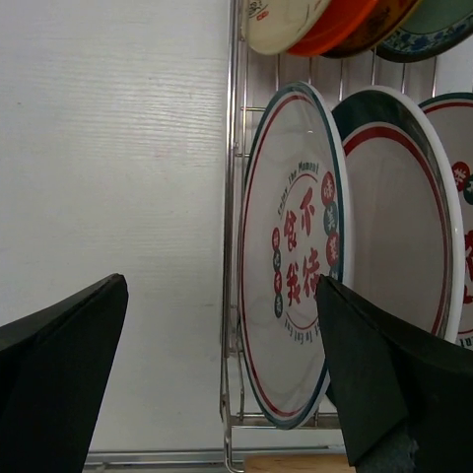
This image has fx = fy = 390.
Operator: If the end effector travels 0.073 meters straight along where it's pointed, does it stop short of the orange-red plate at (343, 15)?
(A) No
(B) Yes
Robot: B
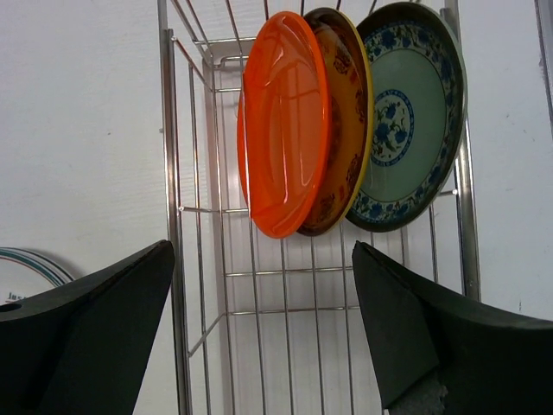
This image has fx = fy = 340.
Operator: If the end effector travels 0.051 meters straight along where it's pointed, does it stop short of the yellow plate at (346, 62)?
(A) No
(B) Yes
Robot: B
